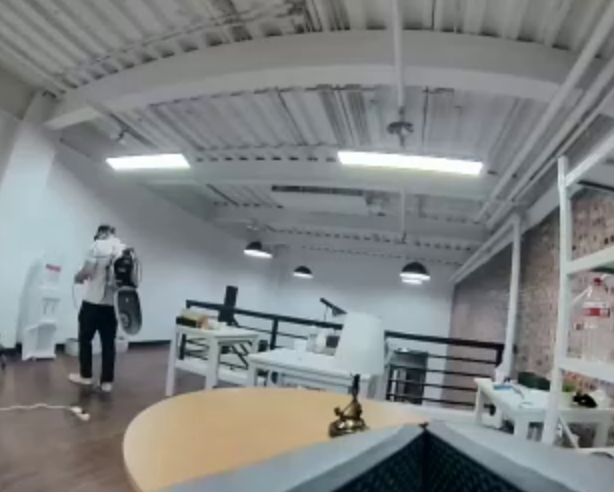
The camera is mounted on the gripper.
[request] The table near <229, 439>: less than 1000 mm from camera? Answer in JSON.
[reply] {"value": true}
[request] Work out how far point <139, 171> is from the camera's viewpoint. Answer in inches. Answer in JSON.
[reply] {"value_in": 186.6}
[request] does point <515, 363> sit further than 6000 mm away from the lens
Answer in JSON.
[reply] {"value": false}
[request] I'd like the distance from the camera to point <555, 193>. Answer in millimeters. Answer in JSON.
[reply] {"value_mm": 2437}
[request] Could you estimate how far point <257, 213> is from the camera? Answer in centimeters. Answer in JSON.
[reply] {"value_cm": 585.5}
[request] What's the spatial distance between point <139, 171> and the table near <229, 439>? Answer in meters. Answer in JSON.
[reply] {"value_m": 5.007}
